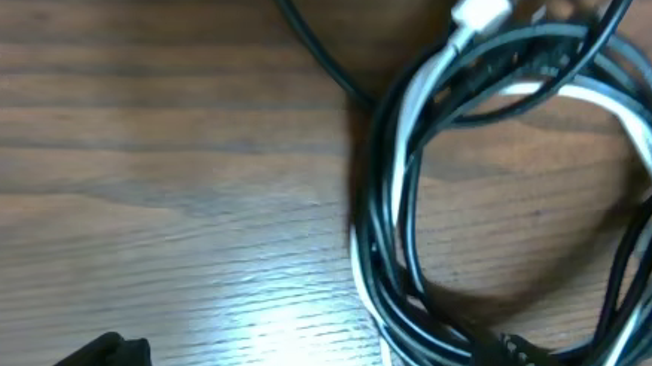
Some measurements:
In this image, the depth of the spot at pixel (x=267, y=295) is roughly 17cm.
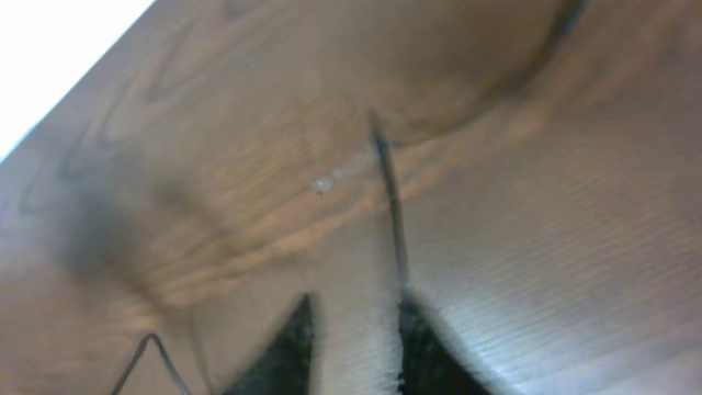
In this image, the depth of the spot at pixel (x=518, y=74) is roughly 25cm.
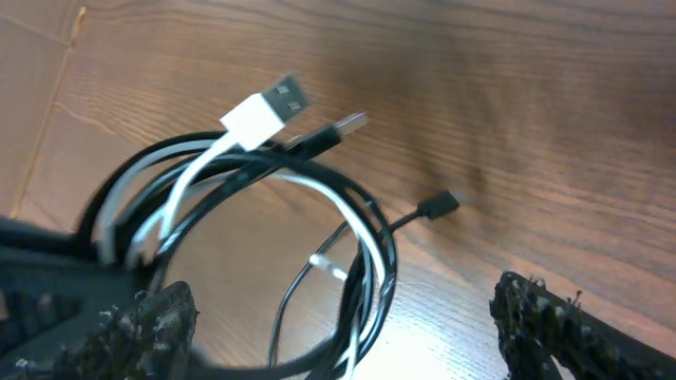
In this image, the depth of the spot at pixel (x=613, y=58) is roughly 23cm.
